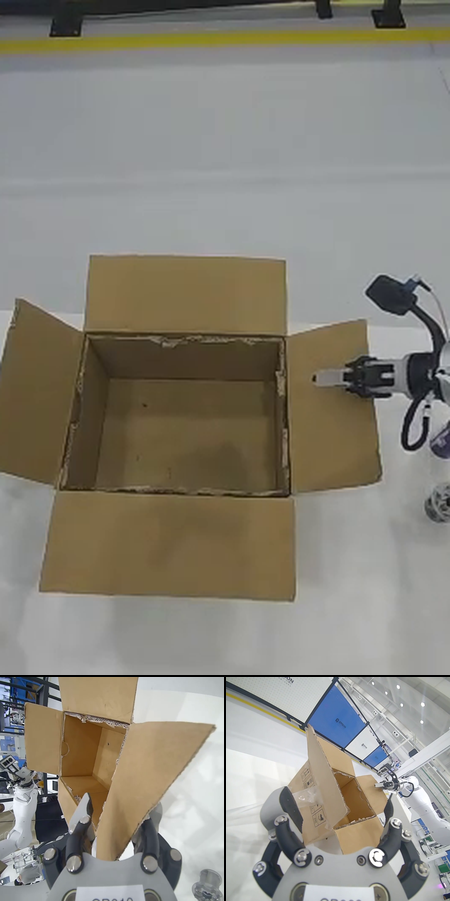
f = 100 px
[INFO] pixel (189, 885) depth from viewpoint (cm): 23.5
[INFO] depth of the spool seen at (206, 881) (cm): 18.5
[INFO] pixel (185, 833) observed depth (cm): 23.5
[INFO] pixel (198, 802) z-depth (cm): 20.9
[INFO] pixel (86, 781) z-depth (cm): 45.8
